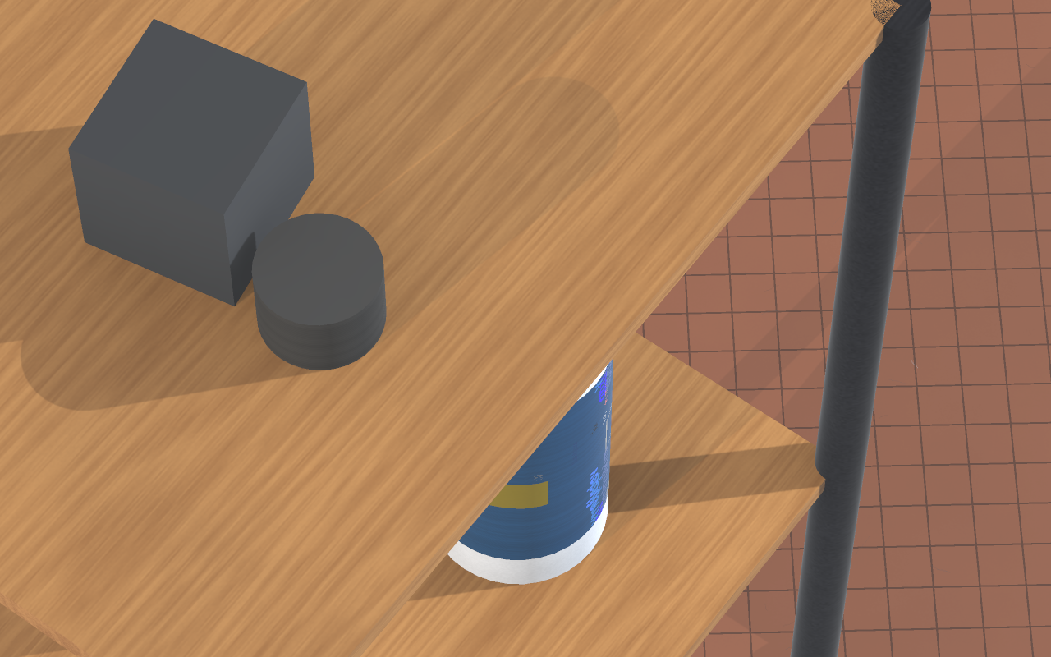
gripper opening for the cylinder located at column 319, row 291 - 0.029m.
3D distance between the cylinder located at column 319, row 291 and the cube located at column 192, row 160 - 0.041m.
